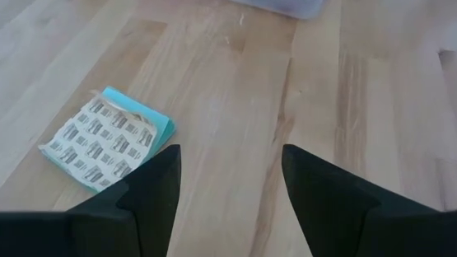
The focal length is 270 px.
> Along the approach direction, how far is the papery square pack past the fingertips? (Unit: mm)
93 mm
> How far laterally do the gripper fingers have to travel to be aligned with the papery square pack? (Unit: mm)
93 mm left
